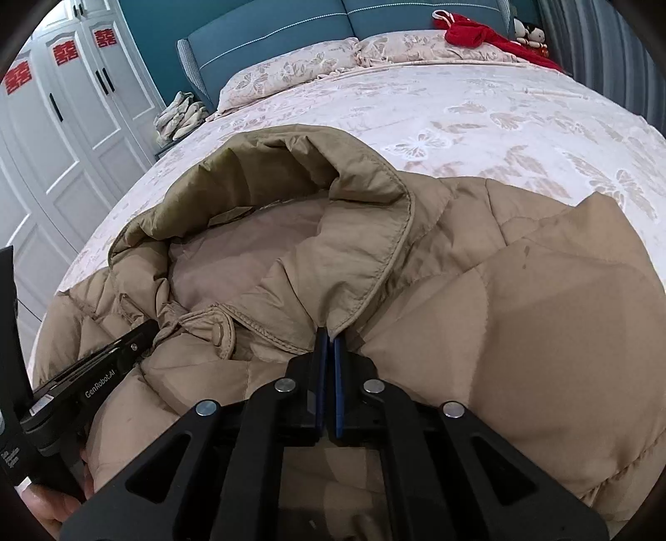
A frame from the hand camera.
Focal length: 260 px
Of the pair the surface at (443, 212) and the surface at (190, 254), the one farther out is the surface at (190, 254).
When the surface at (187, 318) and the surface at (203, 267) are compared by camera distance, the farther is the surface at (203, 267).
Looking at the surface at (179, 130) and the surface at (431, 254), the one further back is the surface at (179, 130).
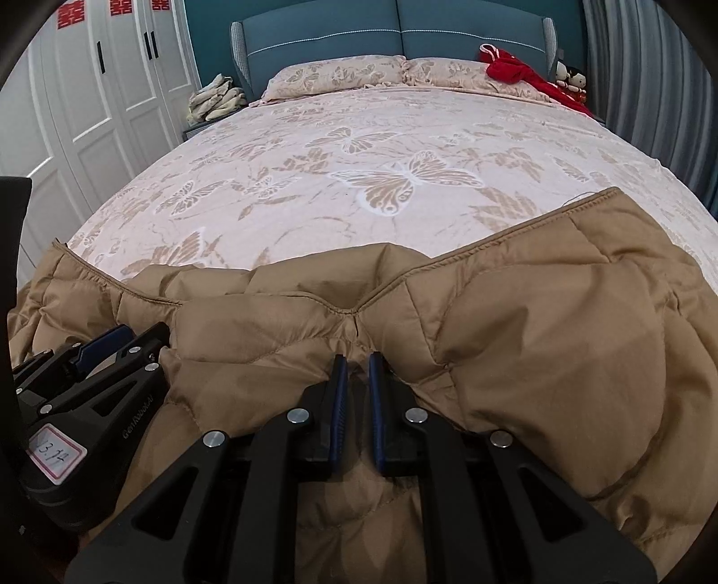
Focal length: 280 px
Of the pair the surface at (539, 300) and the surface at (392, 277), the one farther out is the surface at (392, 277).
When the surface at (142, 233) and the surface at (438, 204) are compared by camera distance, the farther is the surface at (142, 233).
